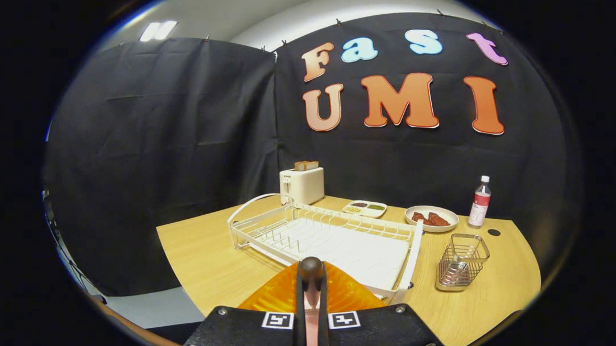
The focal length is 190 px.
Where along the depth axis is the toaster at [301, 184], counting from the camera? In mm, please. Approx. 704 millimeters.
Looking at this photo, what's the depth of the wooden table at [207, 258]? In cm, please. Approx. 34.2 centimeters.
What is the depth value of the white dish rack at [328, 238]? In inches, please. Approx. 17.9 inches.
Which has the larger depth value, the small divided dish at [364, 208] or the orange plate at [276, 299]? The small divided dish.
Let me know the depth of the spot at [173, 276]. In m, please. Approx. 0.787 meters.
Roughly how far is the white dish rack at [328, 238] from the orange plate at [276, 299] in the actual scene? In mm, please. Approx. 402 millimeters.
